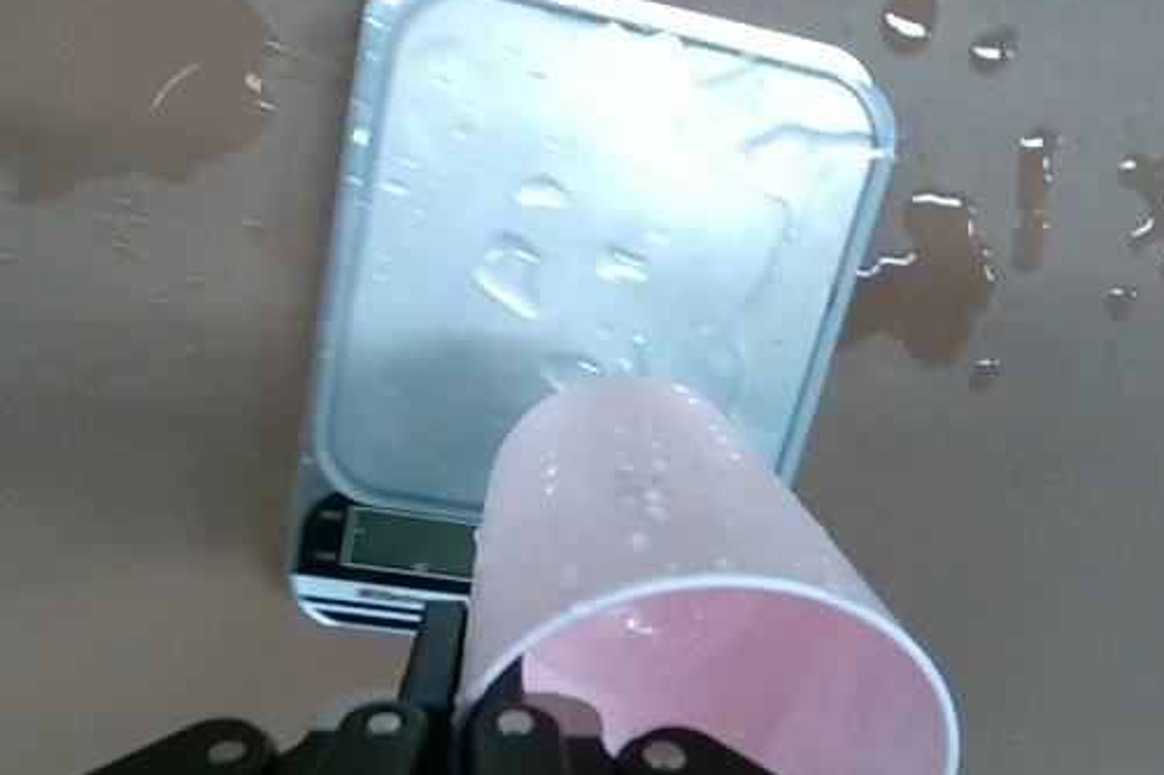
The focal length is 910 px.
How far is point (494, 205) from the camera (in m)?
0.24
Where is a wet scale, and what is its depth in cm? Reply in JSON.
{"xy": [592, 247], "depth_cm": 24.2}
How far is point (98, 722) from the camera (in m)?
0.31
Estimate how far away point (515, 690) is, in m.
0.13
